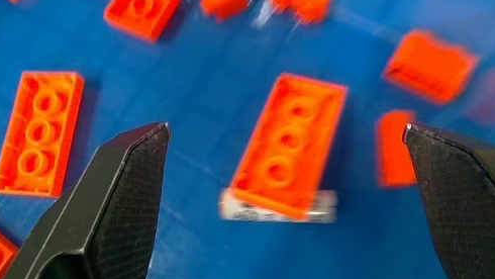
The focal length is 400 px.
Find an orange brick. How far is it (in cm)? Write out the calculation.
Location: (31, 168)
Opposite edges: (25, 194), (51, 72)
Size in pixels = √((51 - 25)² + (194 - 72)²) = 125 px
True size ≈ 6.3 cm
Depth = focal length × true size / size in pixels = 400 × 6.3 / 125 = 20.2 cm
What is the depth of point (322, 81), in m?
0.195
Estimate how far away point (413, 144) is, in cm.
10.0
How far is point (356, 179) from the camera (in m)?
0.176
